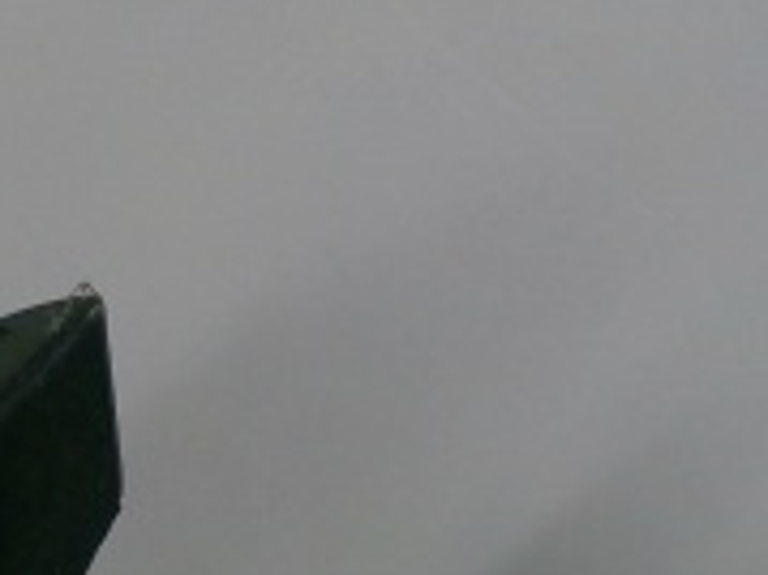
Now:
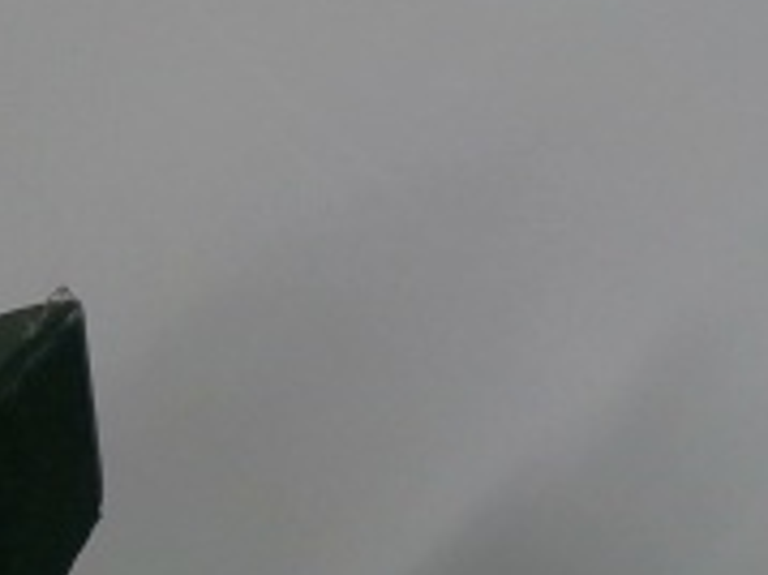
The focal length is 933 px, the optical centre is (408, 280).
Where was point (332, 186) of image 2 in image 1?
[504, 144]
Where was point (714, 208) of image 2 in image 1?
out of view
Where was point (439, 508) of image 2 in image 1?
[608, 441]
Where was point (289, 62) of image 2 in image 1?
[462, 28]
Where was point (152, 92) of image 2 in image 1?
[330, 51]
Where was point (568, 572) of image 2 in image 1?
[734, 507]
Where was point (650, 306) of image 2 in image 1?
out of view
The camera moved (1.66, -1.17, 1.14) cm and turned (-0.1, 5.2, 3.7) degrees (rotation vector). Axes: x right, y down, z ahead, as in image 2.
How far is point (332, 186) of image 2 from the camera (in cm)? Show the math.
Match in image 1: (504, 144)
Lens distortion: small
Corrected for the turn = (504, 144) rotated by (0.1, -5.2, -3.7) degrees = (410, 140)
Parallax in x = 410 - 332 = 78 px
Pixels from centre = 410 - 408 = 2 px
Depth = (focal length * move right - pixels from centre * move ahead) / parallax = (933 * 1.66 - 2 * 1.14) / 78 = (1548.78 - 2.28) / 78 = 1546.5 / 78 = 19.8 cm
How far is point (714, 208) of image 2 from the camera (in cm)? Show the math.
Match in image 1: out of view, so can't triangulate
Depth by eye ≈ 17.9 cm
